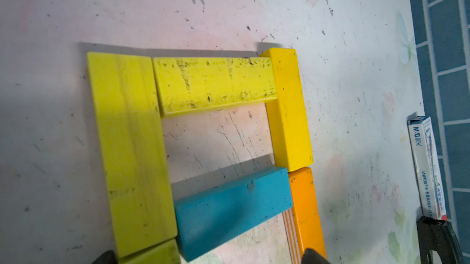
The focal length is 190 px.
Measured from the fingertips, the slanted teal plank at x=232, y=210 is 2.9 cm away.
To bring the tool in line with the pen box at x=426, y=169, nudge it right.
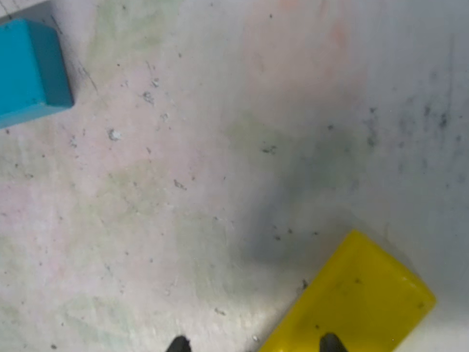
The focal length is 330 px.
Measured from the fingertips, the loose yellow plank at x=357, y=315 is 3.8 cm away.
